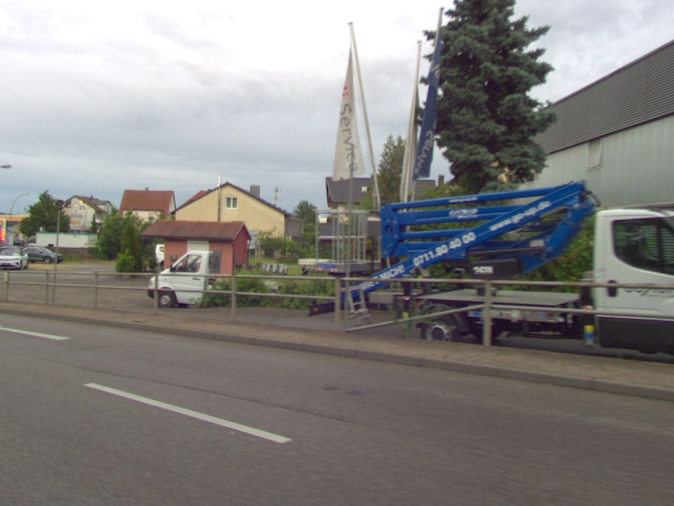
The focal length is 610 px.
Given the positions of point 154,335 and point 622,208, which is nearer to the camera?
point 622,208

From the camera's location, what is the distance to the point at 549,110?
1602 cm

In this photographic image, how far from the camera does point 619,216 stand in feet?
28.4

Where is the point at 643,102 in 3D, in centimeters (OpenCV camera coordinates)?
(905, -436, 1918)

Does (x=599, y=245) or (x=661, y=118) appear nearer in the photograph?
(x=599, y=245)

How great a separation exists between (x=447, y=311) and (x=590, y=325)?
6.33 ft

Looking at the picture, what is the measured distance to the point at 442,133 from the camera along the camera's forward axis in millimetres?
17138

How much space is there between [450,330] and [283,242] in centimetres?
5167

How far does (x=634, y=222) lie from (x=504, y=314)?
2.19m

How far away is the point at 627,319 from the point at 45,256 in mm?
57205

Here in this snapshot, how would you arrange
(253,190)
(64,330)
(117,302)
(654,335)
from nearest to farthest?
(654,335) < (64,330) < (117,302) < (253,190)

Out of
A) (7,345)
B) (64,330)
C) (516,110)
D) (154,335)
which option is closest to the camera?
(7,345)

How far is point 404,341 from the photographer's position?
10.00m

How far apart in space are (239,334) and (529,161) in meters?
9.95

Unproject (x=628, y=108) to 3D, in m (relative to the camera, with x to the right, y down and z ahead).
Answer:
(8.87, -4.31, 19.70)

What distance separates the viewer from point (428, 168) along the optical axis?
54.3ft

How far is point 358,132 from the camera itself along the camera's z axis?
17.3m

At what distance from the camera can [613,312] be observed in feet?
28.3

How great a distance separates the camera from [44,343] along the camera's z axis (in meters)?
9.67

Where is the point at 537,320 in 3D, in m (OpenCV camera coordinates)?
(2.90, 0.96, 9.31)

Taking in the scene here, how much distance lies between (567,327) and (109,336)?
25.2ft

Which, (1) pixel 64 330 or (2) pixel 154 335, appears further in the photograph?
(1) pixel 64 330

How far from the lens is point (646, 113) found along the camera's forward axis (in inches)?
736
